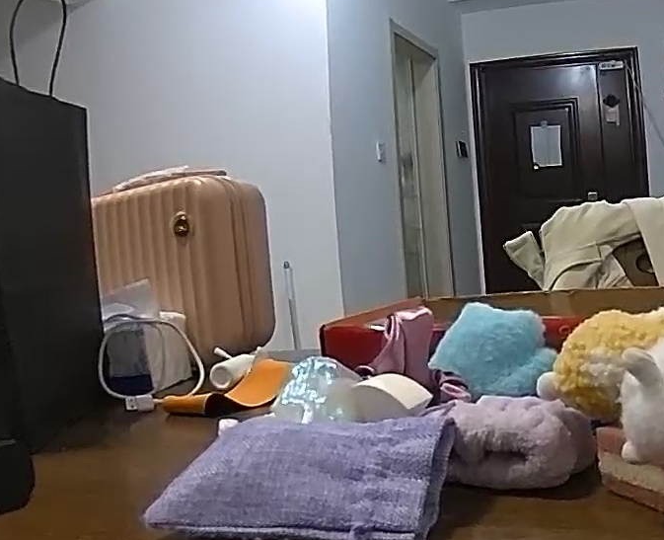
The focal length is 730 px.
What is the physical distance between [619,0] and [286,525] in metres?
5.094

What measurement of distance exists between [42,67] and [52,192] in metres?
3.665

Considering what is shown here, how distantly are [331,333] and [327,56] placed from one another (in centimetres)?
279.0

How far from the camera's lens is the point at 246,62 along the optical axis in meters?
3.320

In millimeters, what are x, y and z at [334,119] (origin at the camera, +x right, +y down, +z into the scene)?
(-6, -662, 3218)

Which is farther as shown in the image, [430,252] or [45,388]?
[430,252]

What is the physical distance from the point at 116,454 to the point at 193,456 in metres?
0.078

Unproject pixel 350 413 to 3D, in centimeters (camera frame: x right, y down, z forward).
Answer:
(1.0, 7.9, 40.4)

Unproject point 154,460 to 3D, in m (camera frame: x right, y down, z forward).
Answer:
(-0.130, 0.129, 0.502)

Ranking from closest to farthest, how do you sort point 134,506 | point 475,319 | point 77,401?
point 134,506, point 475,319, point 77,401

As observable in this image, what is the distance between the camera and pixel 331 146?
10.396 feet

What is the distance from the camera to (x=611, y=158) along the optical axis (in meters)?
4.703

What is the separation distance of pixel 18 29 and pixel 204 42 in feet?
4.806

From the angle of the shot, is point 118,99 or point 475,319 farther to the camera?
point 118,99

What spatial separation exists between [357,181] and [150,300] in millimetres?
2628

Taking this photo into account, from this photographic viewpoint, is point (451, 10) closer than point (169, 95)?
No

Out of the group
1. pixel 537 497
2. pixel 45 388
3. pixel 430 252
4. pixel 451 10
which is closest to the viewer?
pixel 537 497

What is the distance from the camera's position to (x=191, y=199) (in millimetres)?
866

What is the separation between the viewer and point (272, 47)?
3.262 m

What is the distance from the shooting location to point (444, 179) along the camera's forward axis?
4634mm

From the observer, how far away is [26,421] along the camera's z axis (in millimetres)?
568

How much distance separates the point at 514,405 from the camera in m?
0.363

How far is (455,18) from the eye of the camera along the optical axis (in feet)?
16.370
